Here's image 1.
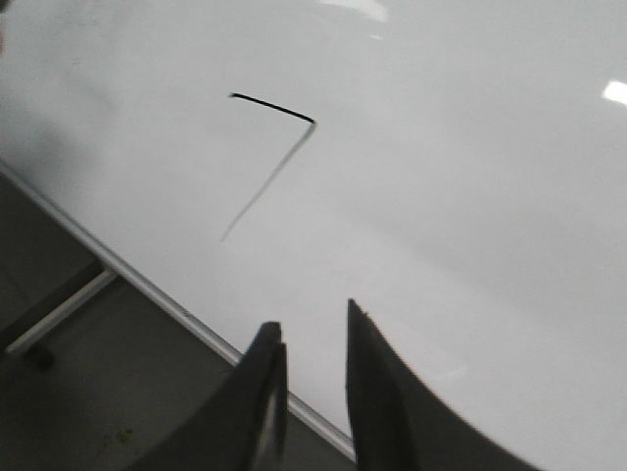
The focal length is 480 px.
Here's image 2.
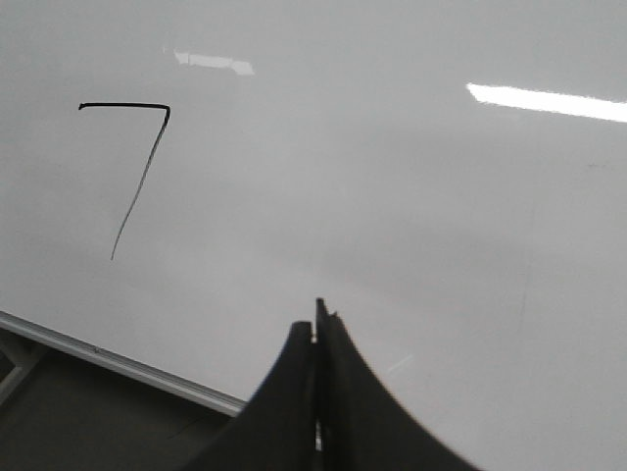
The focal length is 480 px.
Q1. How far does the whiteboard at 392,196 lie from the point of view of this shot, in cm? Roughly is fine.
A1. 35 centimeters

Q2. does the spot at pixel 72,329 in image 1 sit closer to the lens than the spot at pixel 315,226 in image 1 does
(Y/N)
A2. N

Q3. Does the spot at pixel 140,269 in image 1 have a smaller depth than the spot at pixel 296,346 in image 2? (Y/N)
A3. N

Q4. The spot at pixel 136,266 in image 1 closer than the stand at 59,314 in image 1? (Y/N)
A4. Y

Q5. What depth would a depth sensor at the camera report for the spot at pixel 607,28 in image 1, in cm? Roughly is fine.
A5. 28 centimeters

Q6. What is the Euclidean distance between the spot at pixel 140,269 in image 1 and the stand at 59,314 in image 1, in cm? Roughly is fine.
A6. 81 centimeters

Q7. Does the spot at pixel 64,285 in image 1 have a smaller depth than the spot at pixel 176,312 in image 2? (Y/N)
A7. N

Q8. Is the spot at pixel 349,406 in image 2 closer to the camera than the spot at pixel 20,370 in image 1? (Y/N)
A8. Y

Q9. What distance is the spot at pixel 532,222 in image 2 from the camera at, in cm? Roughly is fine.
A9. 32 centimeters

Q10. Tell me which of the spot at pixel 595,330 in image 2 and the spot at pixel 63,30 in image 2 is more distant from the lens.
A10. The spot at pixel 63,30 in image 2

